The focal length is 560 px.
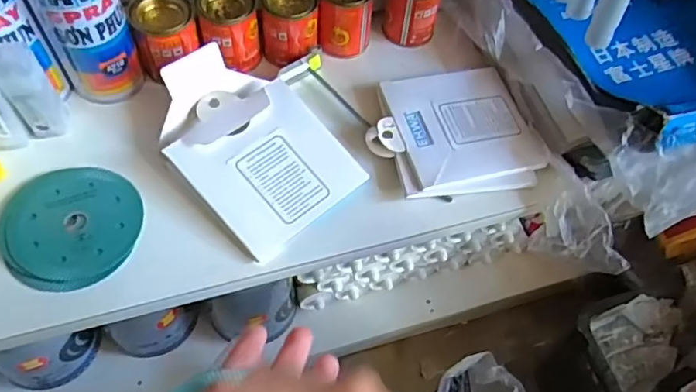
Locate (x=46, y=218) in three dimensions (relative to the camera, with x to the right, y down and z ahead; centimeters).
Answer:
(-24.6, 2.0, 47.1)

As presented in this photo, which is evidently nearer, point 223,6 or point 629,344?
point 223,6

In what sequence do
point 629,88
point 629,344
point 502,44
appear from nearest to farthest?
1. point 629,88
2. point 502,44
3. point 629,344

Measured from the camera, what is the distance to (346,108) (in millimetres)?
550

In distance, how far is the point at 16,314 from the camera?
434mm

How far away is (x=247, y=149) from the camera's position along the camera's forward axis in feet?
1.633

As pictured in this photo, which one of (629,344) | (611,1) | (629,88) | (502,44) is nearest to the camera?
(611,1)

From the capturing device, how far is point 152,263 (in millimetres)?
464

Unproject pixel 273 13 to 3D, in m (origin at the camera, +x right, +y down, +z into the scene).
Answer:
(-0.069, -0.171, 0.543)

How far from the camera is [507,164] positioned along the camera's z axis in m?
0.508

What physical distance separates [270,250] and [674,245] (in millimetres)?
548

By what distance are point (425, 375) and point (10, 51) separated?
611 mm

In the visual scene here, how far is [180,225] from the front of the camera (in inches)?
18.94

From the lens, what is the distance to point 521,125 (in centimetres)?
54.1

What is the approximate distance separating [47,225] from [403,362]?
1.649 ft

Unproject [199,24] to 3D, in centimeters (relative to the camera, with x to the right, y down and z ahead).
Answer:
(-13.7, -15.9, 53.9)

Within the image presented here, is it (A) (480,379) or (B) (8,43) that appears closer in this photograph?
(B) (8,43)

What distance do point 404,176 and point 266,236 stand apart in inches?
5.28

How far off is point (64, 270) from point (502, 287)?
1.864 feet

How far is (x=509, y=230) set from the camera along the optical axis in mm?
755

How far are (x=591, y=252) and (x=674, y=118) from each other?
5.39 inches

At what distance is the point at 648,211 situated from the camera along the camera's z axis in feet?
1.581

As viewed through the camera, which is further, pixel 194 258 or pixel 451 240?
pixel 451 240
